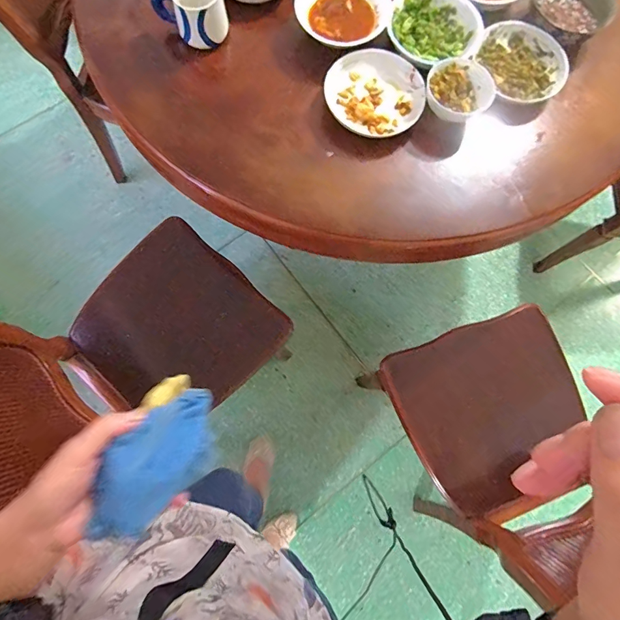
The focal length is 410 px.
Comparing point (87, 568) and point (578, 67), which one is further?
point (578, 67)

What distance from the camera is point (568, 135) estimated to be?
2.574 ft

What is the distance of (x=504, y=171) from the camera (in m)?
0.763

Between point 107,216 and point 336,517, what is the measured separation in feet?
4.353

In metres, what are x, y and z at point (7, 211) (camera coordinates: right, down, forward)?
(-1.126, -0.366, 1.510)

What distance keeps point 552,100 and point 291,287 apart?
0.938m

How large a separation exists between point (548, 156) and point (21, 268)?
1.583 m

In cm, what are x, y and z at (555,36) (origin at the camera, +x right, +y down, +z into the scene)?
(47.8, -53.2, 80.5)

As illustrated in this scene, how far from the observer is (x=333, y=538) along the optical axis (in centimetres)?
133.7

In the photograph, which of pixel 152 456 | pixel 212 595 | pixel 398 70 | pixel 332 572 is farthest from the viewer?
pixel 332 572

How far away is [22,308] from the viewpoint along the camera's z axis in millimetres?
1395

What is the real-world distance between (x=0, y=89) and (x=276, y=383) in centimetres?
162.6

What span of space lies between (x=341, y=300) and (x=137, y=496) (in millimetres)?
1197

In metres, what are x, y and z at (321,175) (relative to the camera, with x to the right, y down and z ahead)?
(0.020, -0.245, 0.747)

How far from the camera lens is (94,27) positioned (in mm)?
784

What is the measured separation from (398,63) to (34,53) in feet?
3.204

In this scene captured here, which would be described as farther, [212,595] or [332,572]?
[332,572]

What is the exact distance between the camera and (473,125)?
0.784m

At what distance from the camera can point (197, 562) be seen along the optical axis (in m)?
0.556

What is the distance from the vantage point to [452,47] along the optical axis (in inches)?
31.17

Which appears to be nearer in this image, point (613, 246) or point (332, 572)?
point (332, 572)

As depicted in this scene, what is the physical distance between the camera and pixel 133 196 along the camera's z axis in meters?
1.505

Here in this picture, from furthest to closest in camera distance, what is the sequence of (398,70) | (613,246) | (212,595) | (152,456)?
1. (613,246)
2. (398,70)
3. (212,595)
4. (152,456)
